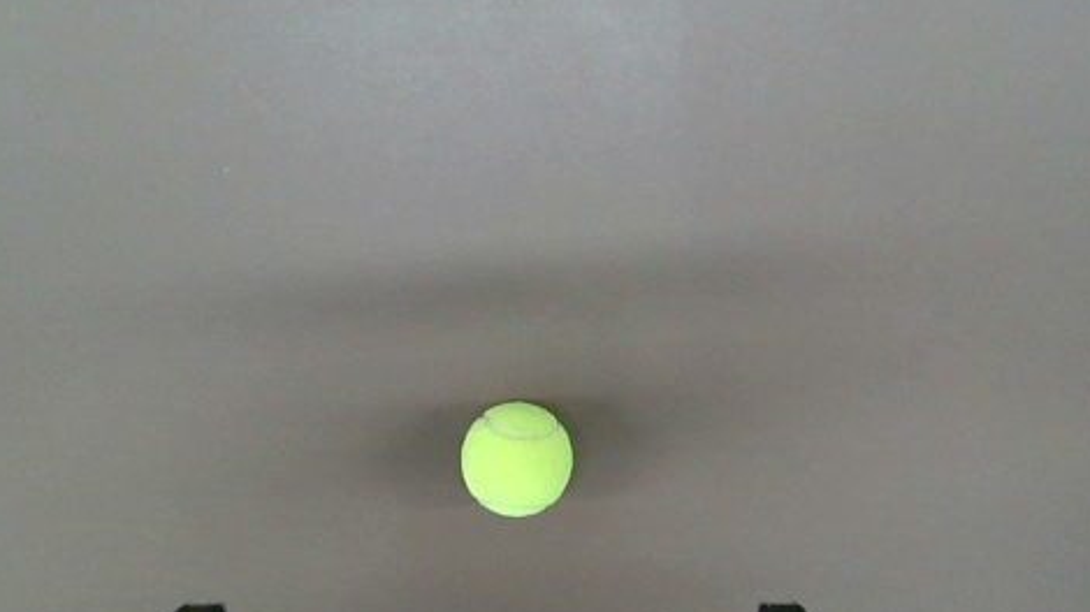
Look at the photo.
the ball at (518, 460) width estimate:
6.2 centimeters
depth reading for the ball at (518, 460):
48.1 centimeters
